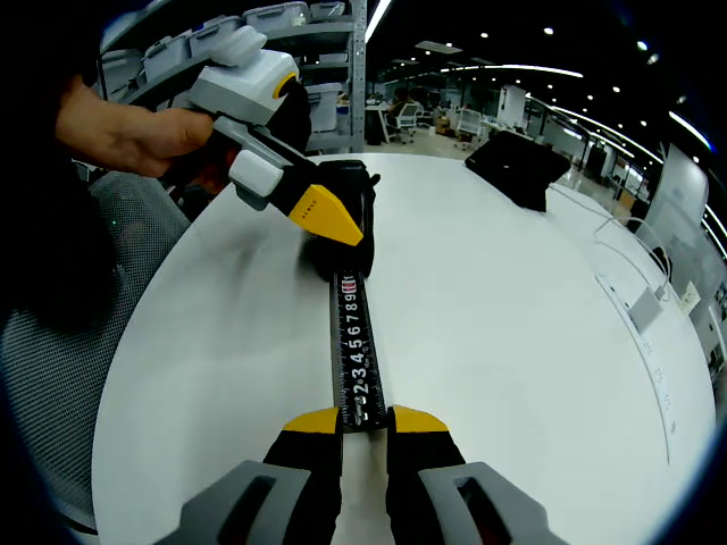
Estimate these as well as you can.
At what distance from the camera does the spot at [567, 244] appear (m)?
approximately 0.278 meters

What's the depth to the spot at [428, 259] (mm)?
approximately 227 millimeters

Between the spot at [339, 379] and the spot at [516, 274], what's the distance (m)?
approximately 0.208 meters

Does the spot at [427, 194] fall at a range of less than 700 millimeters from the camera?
yes

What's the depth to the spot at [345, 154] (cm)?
approximately 51.7 centimeters

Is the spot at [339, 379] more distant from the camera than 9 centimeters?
yes

